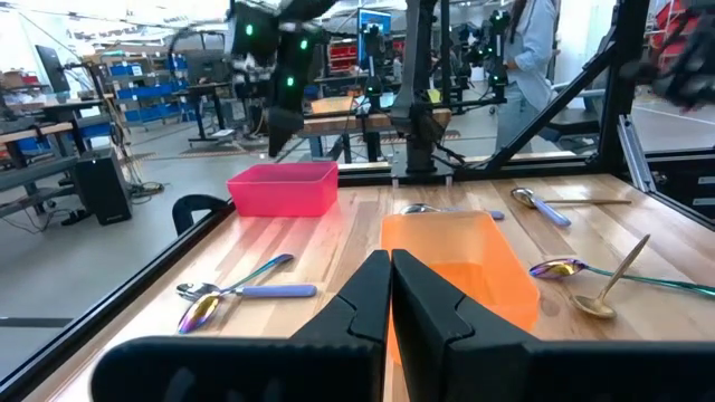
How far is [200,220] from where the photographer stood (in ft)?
2.058

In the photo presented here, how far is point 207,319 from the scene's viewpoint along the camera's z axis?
1.290 feet

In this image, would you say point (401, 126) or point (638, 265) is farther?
point (401, 126)

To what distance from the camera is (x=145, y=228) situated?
9.580 feet

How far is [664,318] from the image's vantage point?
32.7 cm

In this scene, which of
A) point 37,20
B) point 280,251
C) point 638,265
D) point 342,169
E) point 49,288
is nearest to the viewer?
point 638,265

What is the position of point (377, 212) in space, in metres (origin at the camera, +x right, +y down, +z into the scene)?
(0.029, 0.015, 0.629)

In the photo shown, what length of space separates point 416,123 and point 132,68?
4958 millimetres

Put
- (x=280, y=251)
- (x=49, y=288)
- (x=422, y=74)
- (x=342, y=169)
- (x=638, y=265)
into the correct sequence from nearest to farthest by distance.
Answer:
1. (x=638, y=265)
2. (x=280, y=251)
3. (x=422, y=74)
4. (x=342, y=169)
5. (x=49, y=288)

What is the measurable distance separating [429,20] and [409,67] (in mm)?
87

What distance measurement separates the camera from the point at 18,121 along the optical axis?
9.933ft

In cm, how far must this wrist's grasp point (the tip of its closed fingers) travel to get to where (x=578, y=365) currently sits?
7.5

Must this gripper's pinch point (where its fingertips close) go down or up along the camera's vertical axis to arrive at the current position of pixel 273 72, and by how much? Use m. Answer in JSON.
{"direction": "up", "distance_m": 0.222}

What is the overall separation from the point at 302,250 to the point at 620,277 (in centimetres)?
39.1

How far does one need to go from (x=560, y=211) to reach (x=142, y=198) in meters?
3.996

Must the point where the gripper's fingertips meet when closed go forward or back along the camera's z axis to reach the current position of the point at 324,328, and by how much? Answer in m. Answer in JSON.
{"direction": "back", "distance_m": 0.049}

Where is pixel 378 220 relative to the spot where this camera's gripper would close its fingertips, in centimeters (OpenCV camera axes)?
(2.0, 0.8, 48.9)

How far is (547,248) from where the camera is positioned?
0.462 m

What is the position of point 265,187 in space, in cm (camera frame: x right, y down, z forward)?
(-16.5, -3.0, 63.1)

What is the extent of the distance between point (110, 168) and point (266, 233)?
3.150m

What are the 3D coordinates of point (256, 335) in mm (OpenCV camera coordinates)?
(-104, 132, 362)

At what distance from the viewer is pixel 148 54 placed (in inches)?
175.00

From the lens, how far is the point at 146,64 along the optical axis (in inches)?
176.40

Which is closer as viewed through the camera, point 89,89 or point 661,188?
point 661,188

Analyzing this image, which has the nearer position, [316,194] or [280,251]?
[280,251]

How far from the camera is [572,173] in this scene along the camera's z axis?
0.707 meters

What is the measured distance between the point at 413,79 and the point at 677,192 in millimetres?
547
